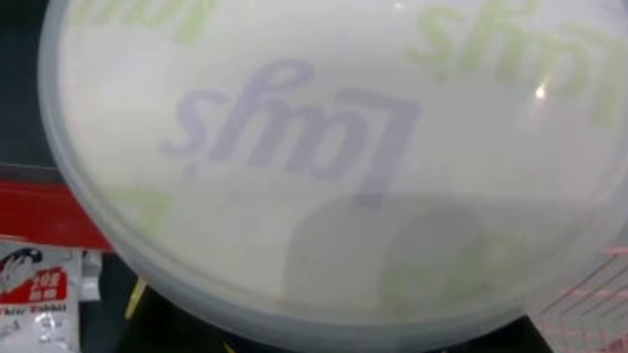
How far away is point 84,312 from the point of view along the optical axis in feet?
2.25

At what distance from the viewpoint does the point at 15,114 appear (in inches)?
13.37

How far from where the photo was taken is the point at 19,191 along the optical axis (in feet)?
0.99

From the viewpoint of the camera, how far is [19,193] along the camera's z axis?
303 millimetres

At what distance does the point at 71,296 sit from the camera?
66.2 centimetres
